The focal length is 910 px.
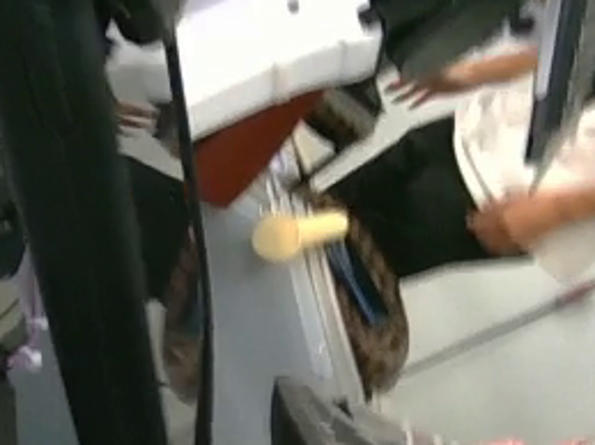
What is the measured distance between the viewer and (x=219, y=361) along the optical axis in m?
0.77

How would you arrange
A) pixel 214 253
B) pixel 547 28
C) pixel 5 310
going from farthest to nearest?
1. pixel 214 253
2. pixel 547 28
3. pixel 5 310

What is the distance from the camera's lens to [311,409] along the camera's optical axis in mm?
121

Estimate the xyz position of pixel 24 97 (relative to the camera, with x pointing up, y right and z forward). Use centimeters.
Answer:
(1.3, -2.8, 8.9)

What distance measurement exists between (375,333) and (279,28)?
36.05 inches

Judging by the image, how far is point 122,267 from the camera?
10.1 centimetres

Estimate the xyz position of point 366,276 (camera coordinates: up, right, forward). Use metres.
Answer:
(-0.084, 0.102, 1.413)

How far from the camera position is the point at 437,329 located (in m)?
2.64

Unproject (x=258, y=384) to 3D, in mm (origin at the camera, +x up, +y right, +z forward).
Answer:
(-145, -36, 803)

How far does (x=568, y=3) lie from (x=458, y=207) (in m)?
0.84

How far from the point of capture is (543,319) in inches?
96.93

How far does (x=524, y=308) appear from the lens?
2.51 m

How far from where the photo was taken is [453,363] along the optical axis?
2.56m

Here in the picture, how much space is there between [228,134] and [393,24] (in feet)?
1.29

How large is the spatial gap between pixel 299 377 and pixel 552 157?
311 millimetres

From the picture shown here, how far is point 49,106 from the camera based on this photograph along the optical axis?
0.09 metres

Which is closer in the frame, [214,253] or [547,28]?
[547,28]

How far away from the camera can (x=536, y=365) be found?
7.931 feet

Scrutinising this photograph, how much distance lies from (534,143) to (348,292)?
673 millimetres

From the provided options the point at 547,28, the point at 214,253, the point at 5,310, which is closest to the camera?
the point at 5,310

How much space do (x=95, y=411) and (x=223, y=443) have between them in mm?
625

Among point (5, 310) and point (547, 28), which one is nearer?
point (5, 310)
